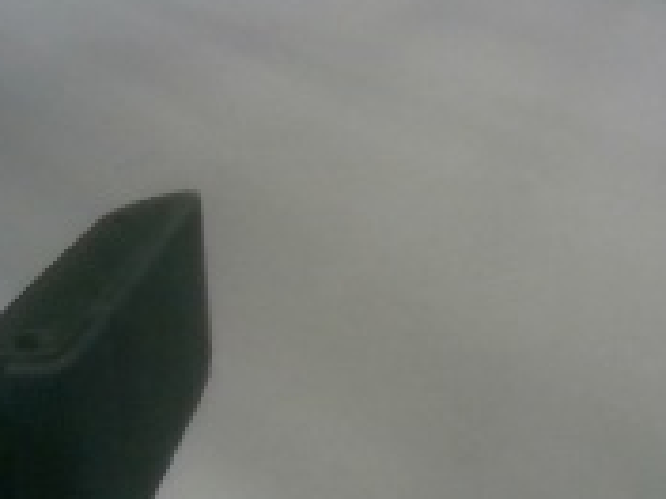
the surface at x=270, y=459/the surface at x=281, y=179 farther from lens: the surface at x=281, y=179
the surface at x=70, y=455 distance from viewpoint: 6.9 cm
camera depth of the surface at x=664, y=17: 25.9 cm
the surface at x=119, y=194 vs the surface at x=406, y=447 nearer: the surface at x=406, y=447
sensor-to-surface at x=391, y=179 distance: 23.5 cm
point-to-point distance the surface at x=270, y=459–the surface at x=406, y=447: 3.0 cm
